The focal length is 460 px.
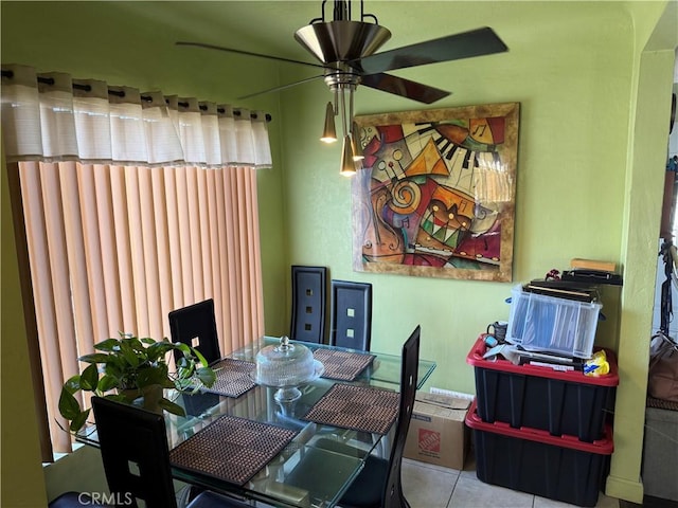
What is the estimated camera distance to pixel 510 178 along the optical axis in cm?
274

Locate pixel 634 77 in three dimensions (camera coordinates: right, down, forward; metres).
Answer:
(1.49, -0.89, 2.32)

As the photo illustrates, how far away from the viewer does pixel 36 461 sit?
2.30 feet

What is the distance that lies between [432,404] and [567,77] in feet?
6.77

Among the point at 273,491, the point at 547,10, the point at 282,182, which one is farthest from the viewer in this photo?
the point at 282,182

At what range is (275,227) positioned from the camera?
347 cm

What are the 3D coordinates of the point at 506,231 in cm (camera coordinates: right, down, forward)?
(101, -14, 278)

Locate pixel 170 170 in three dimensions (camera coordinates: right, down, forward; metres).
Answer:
(-0.92, -0.45, 2.52)

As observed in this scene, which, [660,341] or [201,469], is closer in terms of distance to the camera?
[201,469]

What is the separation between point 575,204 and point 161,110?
2.31m

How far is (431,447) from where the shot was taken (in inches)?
109

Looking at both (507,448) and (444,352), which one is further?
(444,352)

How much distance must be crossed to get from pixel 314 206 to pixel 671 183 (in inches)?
87.6

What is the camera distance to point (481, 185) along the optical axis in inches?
110

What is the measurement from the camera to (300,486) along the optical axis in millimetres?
1511

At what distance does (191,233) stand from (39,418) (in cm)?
118

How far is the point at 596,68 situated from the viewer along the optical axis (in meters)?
2.51

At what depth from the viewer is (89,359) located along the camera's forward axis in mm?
1608

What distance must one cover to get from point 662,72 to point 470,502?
232 cm

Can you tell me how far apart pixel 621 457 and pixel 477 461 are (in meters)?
0.73

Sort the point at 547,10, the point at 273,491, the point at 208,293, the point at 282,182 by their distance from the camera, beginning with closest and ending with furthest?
the point at 273,491 < the point at 547,10 < the point at 208,293 < the point at 282,182

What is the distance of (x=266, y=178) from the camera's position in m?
3.33
